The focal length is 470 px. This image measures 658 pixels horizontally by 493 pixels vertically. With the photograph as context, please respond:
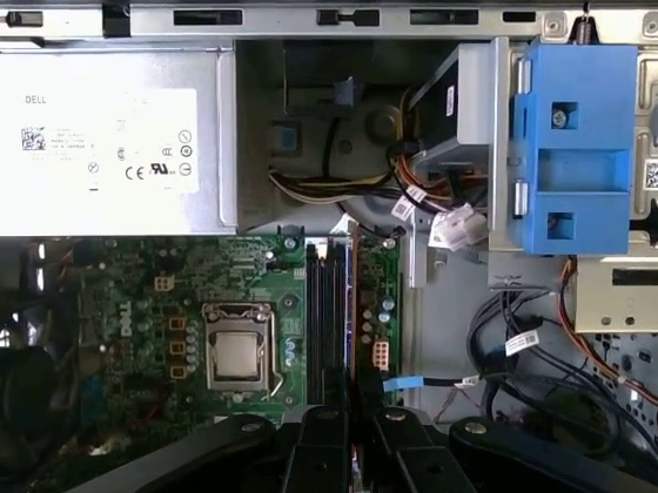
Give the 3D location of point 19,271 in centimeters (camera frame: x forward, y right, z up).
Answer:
(27.0, -18.6, -1.5)

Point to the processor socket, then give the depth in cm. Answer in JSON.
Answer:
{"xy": [237, 357], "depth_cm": 34.0}

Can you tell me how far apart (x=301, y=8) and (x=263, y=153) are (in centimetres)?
12.3

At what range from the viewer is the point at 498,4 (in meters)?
0.180

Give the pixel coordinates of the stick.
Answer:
[351,308]

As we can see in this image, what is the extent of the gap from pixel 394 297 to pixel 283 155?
13.3 centimetres

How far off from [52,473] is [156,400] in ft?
0.260

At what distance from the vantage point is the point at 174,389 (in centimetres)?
34.7

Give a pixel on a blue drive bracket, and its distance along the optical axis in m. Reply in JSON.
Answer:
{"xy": [578, 148], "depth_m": 0.183}

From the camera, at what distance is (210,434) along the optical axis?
0.102 metres

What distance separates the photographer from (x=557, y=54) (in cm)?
18.0

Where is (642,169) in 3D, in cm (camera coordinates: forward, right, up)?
(19.3, 12.9, 3.2)

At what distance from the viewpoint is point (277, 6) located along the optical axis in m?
0.178

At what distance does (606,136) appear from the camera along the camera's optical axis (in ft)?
0.600

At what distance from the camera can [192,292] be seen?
0.340 metres

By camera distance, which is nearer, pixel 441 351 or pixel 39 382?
pixel 39 382

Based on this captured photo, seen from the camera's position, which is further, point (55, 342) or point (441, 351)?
point (441, 351)

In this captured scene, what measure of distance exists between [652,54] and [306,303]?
24.4 centimetres

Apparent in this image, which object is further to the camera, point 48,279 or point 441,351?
point 441,351

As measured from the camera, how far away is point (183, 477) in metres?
0.088
